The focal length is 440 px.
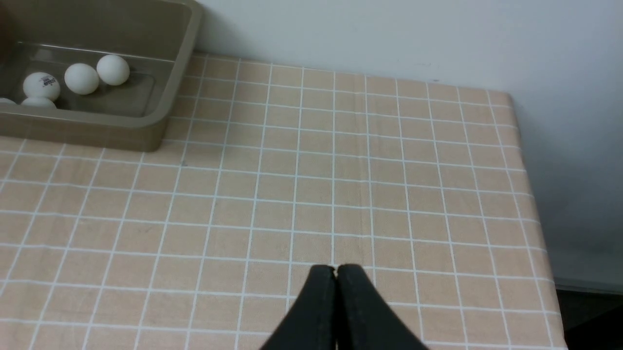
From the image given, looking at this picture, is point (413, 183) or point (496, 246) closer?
point (496, 246)

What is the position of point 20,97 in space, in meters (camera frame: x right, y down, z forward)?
(-0.392, -0.112, 0.578)

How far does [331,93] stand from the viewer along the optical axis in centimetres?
65.2

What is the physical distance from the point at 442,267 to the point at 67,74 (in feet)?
1.736

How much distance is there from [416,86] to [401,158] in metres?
0.147

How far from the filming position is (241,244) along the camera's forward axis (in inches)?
19.82

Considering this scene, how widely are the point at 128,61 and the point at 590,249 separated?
1137 millimetres

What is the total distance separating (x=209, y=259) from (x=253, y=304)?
71 mm

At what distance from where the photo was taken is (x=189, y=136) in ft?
1.896

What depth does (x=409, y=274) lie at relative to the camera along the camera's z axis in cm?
50.6

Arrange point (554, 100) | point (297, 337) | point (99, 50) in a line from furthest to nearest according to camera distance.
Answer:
point (554, 100) → point (99, 50) → point (297, 337)

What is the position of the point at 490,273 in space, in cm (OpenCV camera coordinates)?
(19.9, 10.6, 51.9)

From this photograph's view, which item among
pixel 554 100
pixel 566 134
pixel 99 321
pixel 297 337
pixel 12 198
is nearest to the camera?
pixel 297 337

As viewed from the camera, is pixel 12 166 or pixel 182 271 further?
pixel 12 166

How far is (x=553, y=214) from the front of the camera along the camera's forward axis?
3.270 feet

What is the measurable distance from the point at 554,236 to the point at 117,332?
1004 mm

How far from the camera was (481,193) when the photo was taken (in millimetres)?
582

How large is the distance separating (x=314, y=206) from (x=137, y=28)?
353mm

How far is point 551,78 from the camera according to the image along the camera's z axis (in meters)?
0.674

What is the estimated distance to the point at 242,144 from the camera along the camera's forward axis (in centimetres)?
58.1

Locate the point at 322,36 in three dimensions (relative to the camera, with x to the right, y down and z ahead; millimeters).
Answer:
(3, -211, 636)

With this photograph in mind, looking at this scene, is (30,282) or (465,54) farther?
(465,54)

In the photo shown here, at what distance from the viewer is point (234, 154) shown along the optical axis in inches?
22.46
